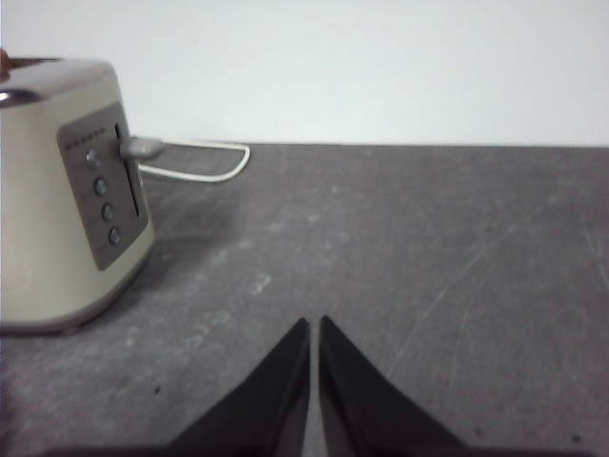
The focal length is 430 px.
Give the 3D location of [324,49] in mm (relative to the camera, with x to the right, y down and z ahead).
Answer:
(18, -275, 667)

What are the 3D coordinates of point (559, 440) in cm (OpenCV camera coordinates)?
(14.1, 12.1, 24.4)

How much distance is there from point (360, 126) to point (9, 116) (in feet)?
1.795

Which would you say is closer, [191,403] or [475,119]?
[191,403]

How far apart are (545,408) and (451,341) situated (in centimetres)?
7.2

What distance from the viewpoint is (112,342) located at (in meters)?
0.321

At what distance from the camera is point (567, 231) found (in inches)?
17.86

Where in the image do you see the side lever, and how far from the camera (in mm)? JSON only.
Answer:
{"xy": [144, 147], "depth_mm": 334}

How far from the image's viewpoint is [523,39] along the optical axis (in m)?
0.629

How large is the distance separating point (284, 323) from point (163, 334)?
0.093 m

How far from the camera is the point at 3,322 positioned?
31.0 cm

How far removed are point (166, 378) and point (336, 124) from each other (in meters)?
0.532

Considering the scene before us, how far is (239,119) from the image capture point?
0.738 meters

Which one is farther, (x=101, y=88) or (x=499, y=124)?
(x=499, y=124)

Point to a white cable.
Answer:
[209, 178]

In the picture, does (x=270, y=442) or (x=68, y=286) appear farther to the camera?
(x=68, y=286)

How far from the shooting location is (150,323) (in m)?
0.340

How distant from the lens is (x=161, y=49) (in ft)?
2.280

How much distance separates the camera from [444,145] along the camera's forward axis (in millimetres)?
721
